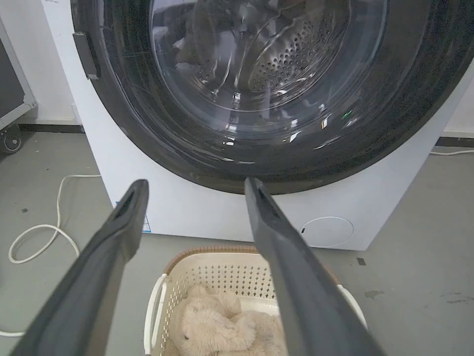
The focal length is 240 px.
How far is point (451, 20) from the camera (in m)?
0.242
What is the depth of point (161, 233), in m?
0.617
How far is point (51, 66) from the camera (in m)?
0.965
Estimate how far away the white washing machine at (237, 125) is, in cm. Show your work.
Real size ~ 59.1 cm
Edge pixels: (83, 125), (445, 125)
Size in pixels = 445 - 83 = 362 px
Distance = focal length * real size / size in pixels = 240 * 59.1 / 362 = 39.2 cm
